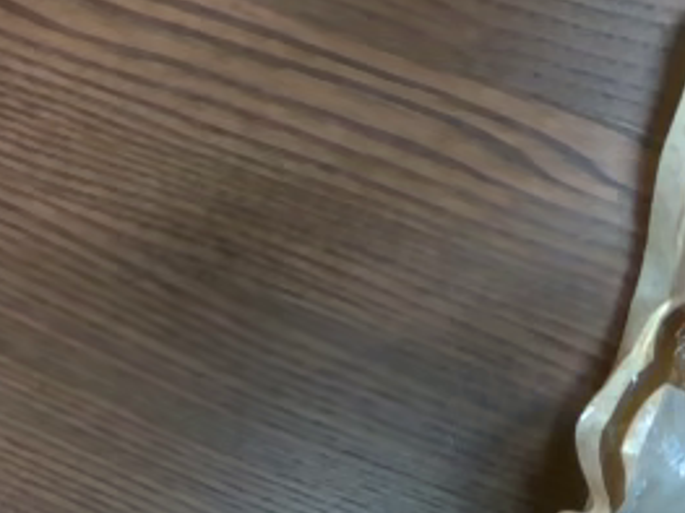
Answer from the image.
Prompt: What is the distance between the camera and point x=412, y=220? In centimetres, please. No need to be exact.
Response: 22 cm

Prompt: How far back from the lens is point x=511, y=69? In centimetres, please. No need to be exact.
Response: 21 cm

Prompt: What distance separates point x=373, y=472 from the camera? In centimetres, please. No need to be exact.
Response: 23 cm

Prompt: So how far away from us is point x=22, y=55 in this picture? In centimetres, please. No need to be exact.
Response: 24 cm

